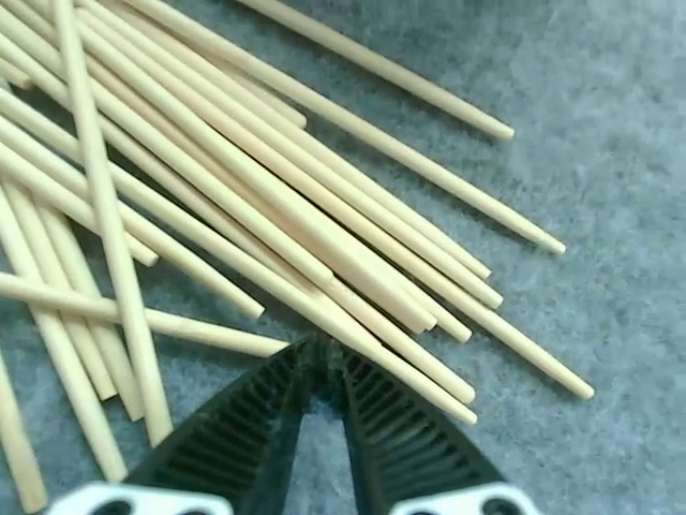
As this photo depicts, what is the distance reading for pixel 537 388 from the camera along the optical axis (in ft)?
0.501

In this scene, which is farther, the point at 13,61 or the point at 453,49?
the point at 453,49

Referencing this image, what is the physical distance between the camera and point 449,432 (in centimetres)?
9.3

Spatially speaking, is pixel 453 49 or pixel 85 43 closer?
pixel 85 43

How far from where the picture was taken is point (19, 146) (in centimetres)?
12.9

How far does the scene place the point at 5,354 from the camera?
4.98 inches

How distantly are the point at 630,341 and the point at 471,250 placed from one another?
6.2cm

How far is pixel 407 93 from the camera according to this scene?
0.164 meters

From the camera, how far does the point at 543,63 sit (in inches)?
6.97

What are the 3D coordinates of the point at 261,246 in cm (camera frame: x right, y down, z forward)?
(-2.8, -0.3, 14.1)

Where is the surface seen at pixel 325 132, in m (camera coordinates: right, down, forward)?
(-0.010, -0.040, 0.155)

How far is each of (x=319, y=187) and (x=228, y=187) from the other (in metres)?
0.027

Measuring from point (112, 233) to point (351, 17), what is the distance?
10.6cm

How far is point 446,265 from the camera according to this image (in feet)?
0.487

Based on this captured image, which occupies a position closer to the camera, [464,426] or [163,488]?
[163,488]

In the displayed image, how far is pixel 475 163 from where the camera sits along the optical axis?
16.4cm

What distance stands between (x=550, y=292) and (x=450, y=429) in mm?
83

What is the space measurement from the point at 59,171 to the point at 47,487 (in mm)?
82

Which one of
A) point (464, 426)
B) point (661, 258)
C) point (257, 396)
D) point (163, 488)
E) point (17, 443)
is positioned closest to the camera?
point (163, 488)

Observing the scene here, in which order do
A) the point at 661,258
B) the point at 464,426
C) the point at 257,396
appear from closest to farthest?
the point at 257,396
the point at 464,426
the point at 661,258

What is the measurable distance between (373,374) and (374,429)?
0.058 feet

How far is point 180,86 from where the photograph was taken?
14.3cm

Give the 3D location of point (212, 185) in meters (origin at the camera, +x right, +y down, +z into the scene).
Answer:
(-0.040, -0.021, 0.137)
